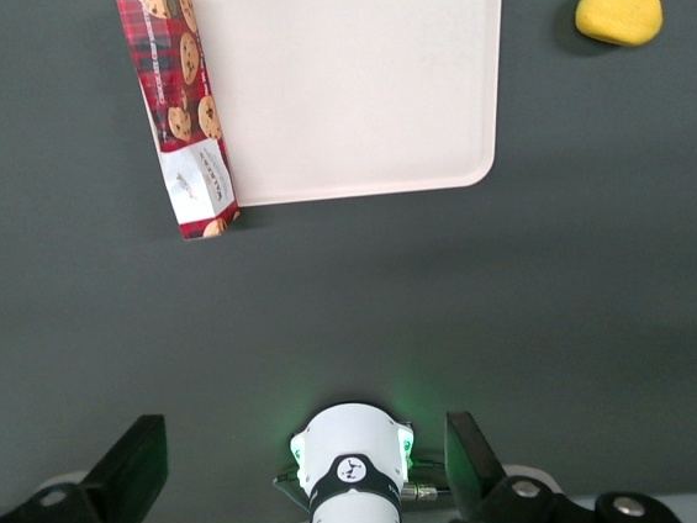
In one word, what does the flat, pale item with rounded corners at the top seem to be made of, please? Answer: Plastic
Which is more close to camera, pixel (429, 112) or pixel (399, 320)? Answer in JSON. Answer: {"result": "pixel (429, 112)"}
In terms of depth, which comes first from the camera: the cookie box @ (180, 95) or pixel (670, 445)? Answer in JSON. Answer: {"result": "cookie box @ (180, 95)"}
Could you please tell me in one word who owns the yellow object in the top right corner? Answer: Unknown
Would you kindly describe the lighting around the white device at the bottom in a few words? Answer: Dim, with a green glow
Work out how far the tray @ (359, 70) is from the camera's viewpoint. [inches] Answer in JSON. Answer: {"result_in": 20.1}
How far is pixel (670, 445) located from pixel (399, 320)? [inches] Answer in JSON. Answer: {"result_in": 19.7}
